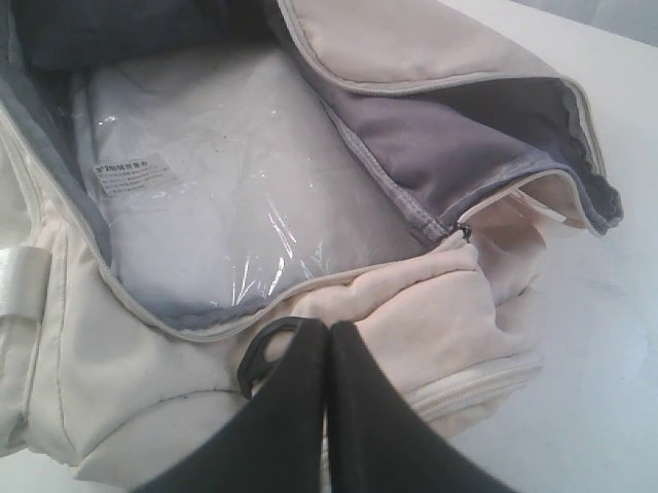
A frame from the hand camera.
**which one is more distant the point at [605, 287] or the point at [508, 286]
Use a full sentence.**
For the point at [605, 287] versus the point at [508, 286], the deeper object is the point at [605, 287].

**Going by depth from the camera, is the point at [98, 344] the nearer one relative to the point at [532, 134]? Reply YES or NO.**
YES

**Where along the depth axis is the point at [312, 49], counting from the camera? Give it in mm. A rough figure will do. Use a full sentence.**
The range from the camera to the point at [312, 49] is 345 mm.

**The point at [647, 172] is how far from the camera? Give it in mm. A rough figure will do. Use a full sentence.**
Along the camera's viewing axis, the point at [647, 172] is 485 mm out.

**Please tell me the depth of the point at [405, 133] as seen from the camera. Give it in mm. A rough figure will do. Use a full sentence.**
The distance between the lens and the point at [405, 133] is 316 mm.

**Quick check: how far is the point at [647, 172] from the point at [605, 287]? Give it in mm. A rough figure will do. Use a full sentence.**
The straight-line distance between the point at [647, 172] and the point at [605, 287] is 143 mm.

